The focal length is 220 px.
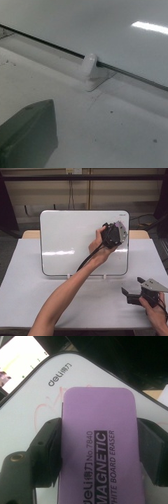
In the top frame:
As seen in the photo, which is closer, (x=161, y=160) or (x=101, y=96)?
(x=161, y=160)

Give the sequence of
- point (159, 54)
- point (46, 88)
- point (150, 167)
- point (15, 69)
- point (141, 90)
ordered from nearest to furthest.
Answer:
point (150, 167) < point (159, 54) < point (141, 90) < point (46, 88) < point (15, 69)

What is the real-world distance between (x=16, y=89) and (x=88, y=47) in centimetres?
8.2

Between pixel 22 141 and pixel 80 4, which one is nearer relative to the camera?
pixel 22 141

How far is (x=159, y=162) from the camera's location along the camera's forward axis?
0.477ft

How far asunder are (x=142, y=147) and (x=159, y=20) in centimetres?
10.1

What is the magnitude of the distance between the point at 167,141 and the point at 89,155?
0.06m

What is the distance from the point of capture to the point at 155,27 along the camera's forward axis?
0.567ft

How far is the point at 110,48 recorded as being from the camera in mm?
195

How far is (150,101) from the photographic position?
0.631 feet

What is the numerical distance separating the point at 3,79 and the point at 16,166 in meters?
0.19

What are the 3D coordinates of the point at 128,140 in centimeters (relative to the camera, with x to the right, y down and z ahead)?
(3.3, 4.3, 16.4)

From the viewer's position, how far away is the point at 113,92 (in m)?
0.21

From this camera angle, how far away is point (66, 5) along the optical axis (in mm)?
228

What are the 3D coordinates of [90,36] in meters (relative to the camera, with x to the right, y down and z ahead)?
(0.007, -0.043, 0.208)

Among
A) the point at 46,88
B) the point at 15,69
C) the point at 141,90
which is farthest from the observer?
the point at 15,69

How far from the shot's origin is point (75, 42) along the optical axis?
0.714 feet

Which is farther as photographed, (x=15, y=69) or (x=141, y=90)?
(x=15, y=69)

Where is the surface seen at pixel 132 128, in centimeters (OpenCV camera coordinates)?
(3.8, 3.5, 17.3)

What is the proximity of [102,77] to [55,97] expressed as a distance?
4.8 centimetres

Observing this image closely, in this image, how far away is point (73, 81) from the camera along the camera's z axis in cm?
23.0

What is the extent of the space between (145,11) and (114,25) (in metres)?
0.03

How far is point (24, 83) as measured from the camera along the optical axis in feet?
0.78
